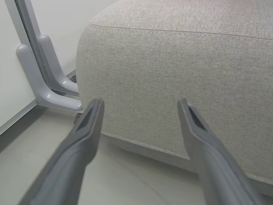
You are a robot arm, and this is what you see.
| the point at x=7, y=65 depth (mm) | 487 |
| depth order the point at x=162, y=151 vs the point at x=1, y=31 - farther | point at x=1, y=31 |
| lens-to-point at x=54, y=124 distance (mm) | 613 |
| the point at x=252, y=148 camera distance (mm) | 269 |
